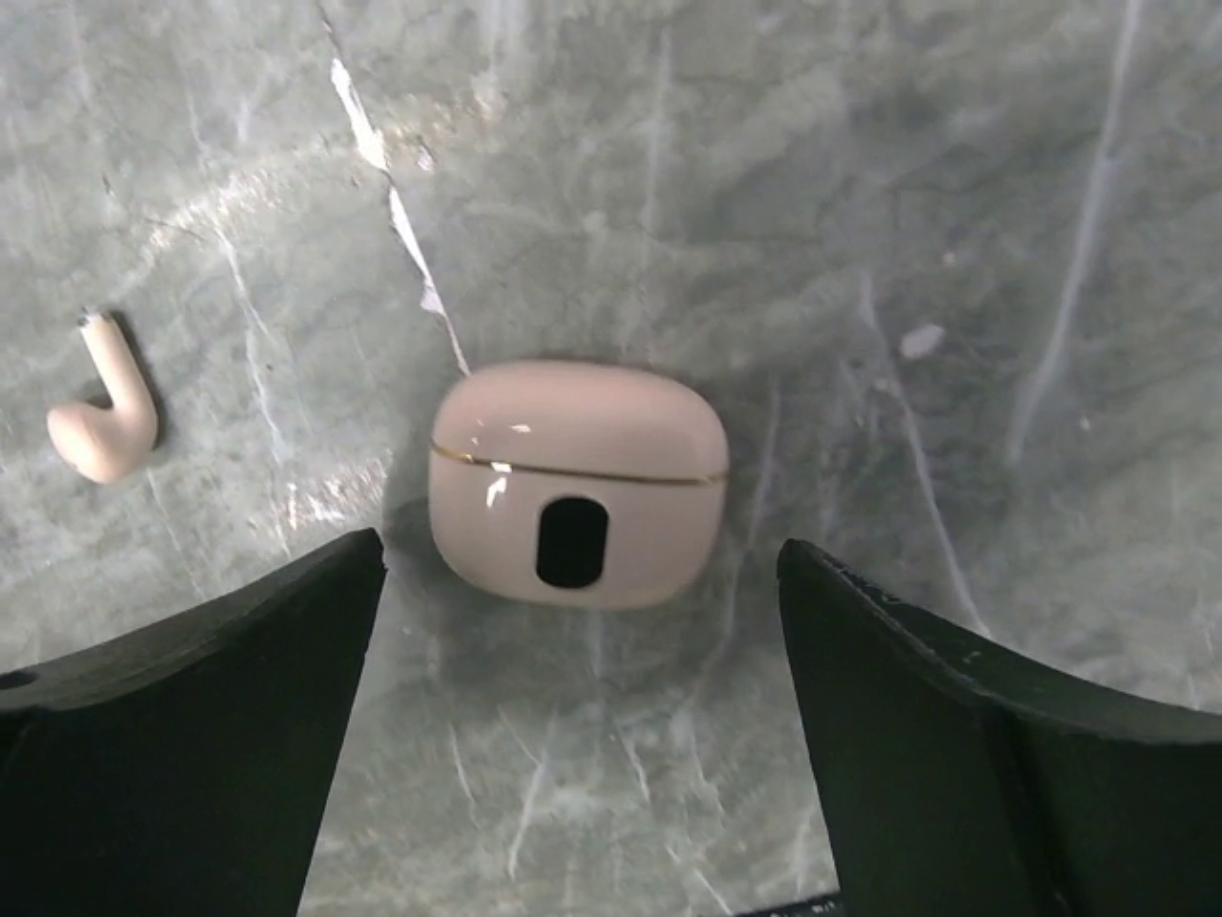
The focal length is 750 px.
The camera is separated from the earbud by 140 millimeters.
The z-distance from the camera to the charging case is 126 millimeters.
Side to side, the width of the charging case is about 52 millimeters.
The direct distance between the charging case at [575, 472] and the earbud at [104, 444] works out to 92 millimeters.
